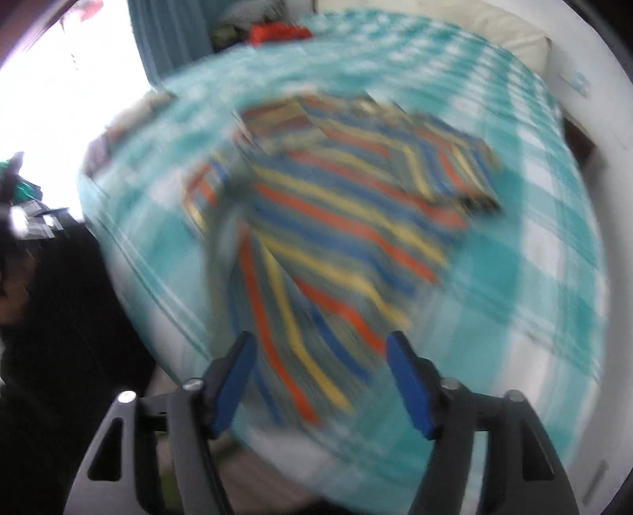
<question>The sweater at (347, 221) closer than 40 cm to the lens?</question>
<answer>Yes</answer>
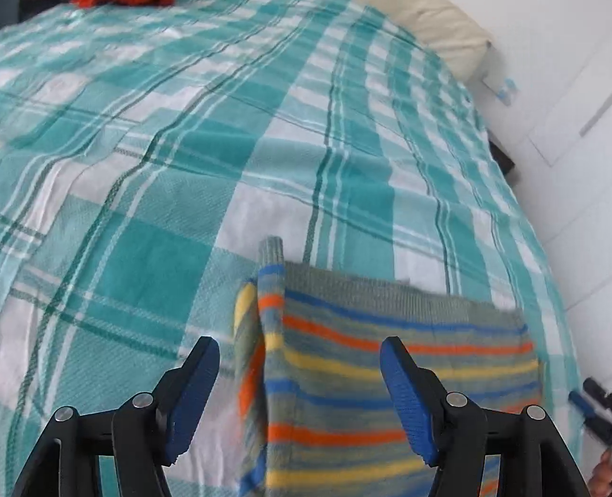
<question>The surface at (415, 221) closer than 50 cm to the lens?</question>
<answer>Yes</answer>
